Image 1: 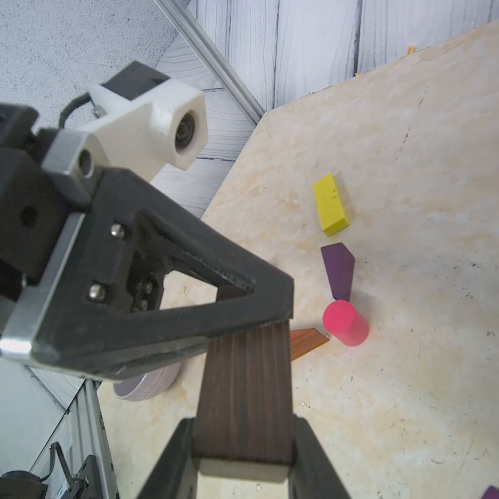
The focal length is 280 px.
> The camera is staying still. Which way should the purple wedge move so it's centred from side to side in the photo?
Left.
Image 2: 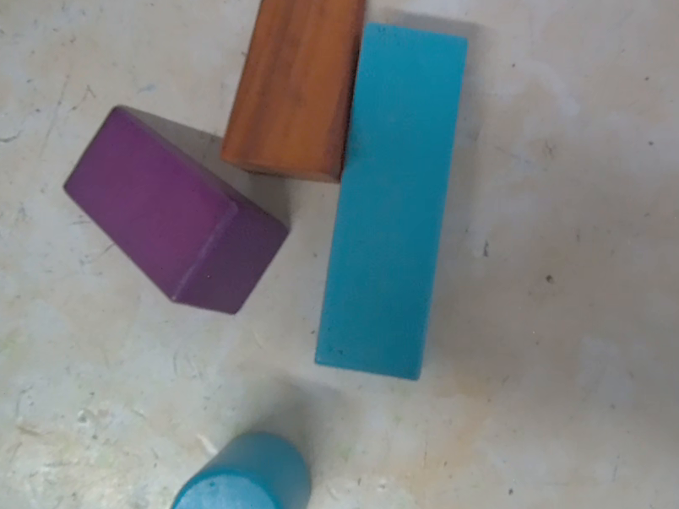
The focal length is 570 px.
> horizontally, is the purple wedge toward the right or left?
Left.
